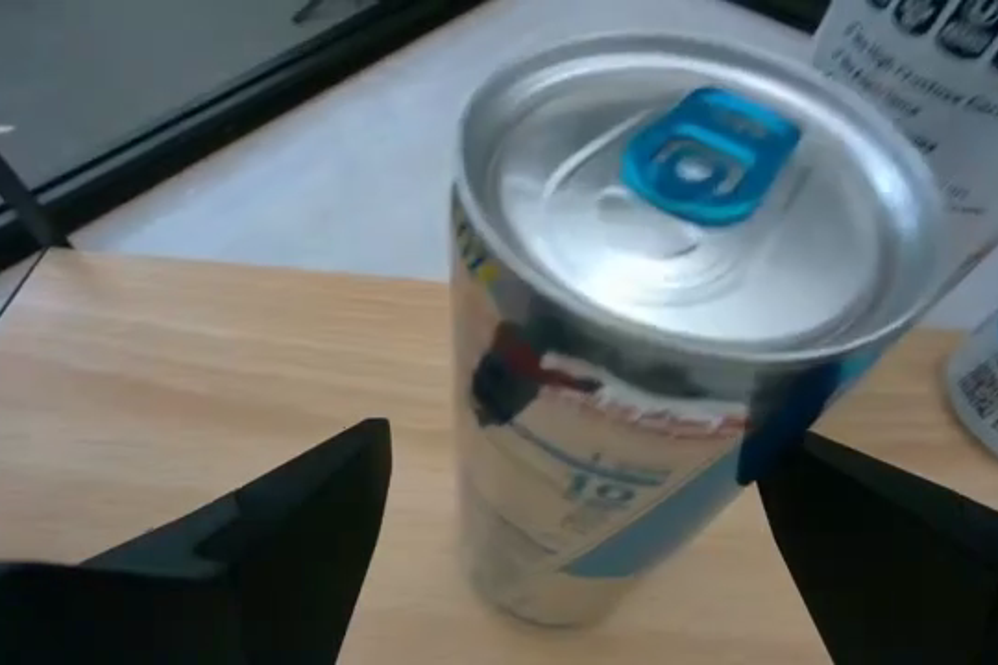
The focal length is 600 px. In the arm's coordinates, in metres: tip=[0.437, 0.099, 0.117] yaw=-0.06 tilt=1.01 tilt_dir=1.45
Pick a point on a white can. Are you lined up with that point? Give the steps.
White can: pixel (974, 67)
Going straight down, the gripper lands at: (525, 570)
Offset right in the image ≈ 0.061 m
Offset up in the image ≈ 0.044 m
Image right, in the arm's axes = (cos(yaw), sin(yaw)) = (cos(-0.06), sin(-0.06)) = (0.998, -0.060)
Image up, in the arm's axes = (-sin(yaw), cos(yaw)) = (0.060, 0.998)
Move = offset right · image right + offset up · image up = 0.061 · (0.998, -0.060) + 0.044 · (0.060, 0.998) = (0.064, 0.040) m
Goal = tip + move = (0.437, 0.099) + (0.064, 0.040) = (0.501, 0.139) m
Length of the move = √(0.064² + 0.040²) = 0.075 m
Lined up (within 0.02 m)? 0.075 ≥ 0.02, so no
